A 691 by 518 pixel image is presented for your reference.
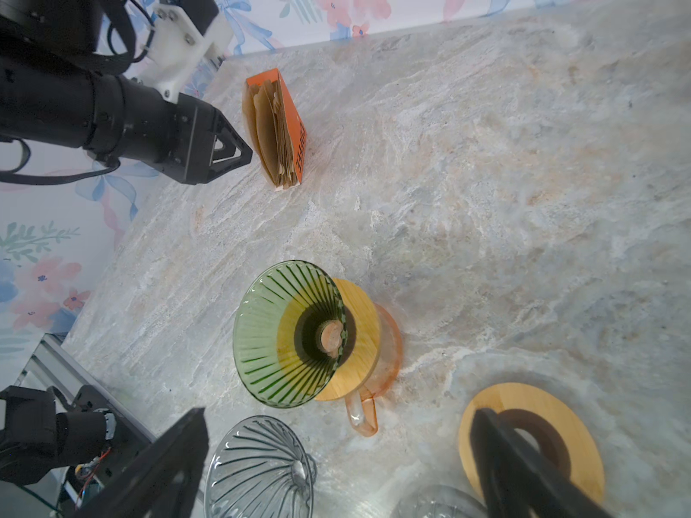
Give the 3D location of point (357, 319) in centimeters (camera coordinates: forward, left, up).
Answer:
(25.2, -1.0, -4.9)

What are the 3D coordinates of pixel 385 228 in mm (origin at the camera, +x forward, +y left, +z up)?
(391, -52, 38)

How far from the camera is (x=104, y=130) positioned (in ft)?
0.674

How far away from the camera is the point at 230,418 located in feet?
1.218

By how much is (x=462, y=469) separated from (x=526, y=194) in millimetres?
280

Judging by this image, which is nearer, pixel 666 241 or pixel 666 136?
pixel 666 241

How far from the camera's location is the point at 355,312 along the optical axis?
0.838 ft

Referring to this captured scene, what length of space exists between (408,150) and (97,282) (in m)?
0.720

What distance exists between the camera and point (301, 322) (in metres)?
0.264

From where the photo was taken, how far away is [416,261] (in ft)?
1.174

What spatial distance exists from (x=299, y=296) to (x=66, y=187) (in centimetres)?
63.6

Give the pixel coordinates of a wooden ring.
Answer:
[358,358]

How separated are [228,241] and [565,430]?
0.481 metres

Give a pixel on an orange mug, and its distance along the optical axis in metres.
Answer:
(391, 354), 0.308 metres

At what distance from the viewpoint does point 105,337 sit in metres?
0.519

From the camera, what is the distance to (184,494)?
3.16 inches

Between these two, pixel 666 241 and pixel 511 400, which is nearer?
pixel 511 400

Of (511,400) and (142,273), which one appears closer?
(511,400)

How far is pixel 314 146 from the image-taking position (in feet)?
1.639
